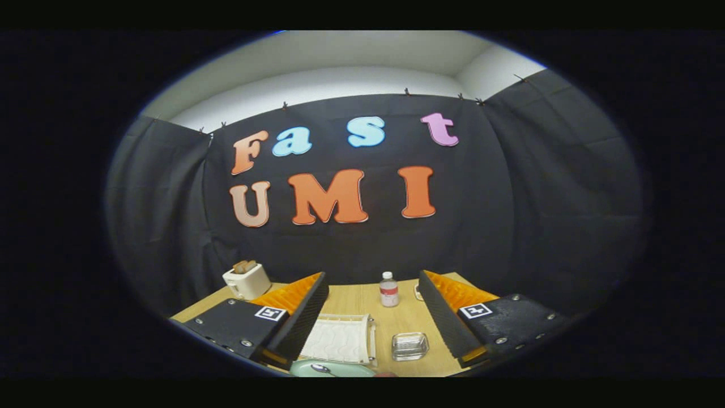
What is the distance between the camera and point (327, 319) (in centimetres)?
46.2

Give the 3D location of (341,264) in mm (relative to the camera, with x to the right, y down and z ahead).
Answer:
(-26, 264, 709)

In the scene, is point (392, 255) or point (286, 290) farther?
point (392, 255)

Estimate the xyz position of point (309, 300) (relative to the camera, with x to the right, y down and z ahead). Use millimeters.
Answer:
(-26, 64, 93)

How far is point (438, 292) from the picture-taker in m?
0.088

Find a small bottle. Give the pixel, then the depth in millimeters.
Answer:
[388,289], 494 millimeters

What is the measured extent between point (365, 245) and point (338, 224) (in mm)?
146

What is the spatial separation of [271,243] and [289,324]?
0.764 m

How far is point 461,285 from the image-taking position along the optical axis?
0.285ft

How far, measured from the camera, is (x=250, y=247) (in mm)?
743

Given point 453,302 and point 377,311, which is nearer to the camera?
point 453,302

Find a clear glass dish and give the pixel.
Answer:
[409,347]

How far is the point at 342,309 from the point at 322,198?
479 mm

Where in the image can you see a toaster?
[247,280]

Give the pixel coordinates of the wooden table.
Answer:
[351,297]

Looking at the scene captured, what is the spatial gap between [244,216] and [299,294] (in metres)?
0.814

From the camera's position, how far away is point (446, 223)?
0.628m

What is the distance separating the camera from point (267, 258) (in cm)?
73.9

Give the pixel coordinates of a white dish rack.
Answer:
(342, 339)

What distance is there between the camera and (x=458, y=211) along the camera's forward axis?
61.8 centimetres

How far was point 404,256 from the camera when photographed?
0.675 meters

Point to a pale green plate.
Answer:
(334, 369)
